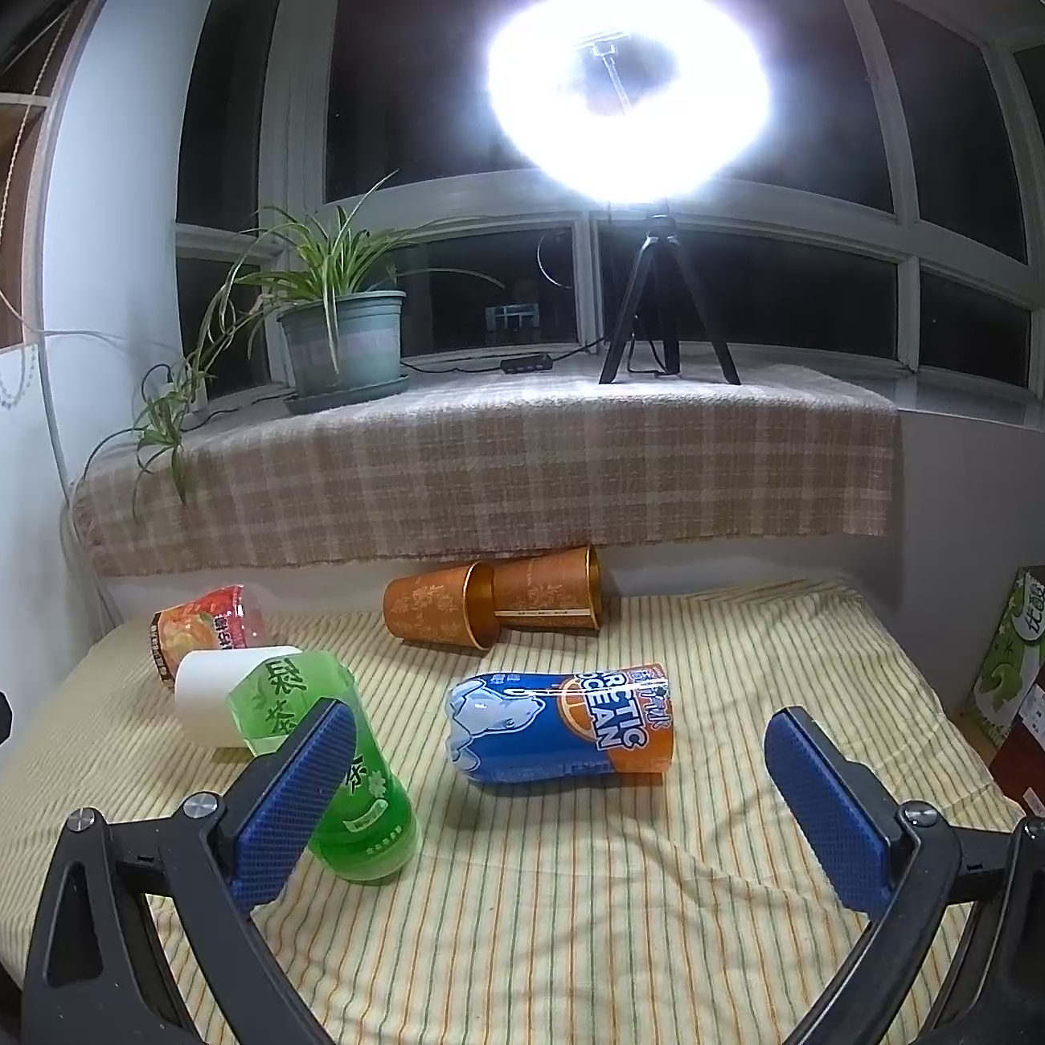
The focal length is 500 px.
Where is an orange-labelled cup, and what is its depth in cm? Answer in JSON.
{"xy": [447, 608], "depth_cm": 37.5}
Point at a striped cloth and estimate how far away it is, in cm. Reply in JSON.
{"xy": [679, 908], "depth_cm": 19.6}
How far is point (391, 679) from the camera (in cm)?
37.6
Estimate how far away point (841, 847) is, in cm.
6.7
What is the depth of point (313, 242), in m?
0.406
